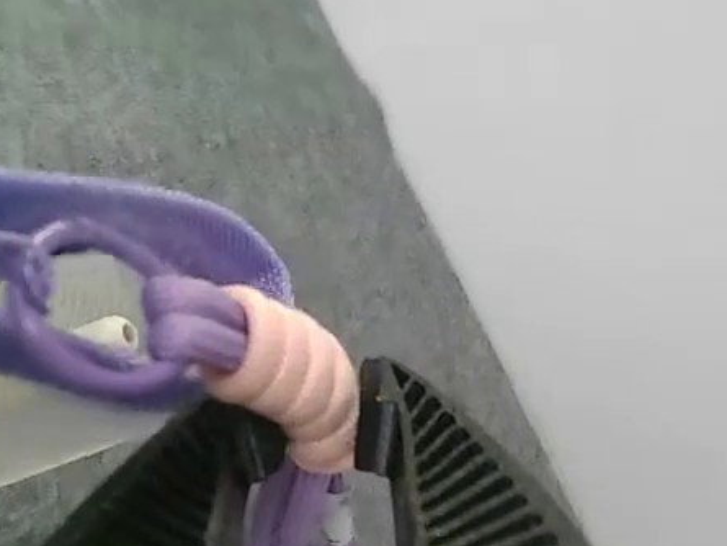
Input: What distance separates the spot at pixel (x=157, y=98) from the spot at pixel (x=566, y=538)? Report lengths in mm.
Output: roughly 348 millimetres
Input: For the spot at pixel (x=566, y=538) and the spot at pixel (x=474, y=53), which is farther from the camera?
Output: the spot at pixel (x=474, y=53)
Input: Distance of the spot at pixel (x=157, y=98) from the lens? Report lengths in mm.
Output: roughly 385 millimetres
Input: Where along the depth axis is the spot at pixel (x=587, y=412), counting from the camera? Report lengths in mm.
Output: roughly 462 millimetres
